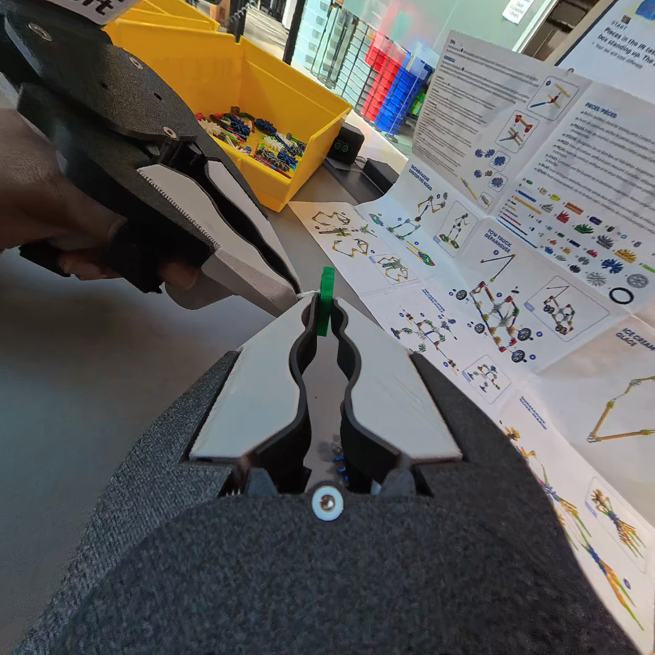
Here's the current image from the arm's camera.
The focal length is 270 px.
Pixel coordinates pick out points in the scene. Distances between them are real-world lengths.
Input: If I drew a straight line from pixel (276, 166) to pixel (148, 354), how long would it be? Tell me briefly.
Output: That's roughly 370 mm.
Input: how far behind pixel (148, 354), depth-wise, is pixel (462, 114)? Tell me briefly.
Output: It's 170 mm farther away.
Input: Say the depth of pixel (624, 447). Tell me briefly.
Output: 299 mm from the camera.
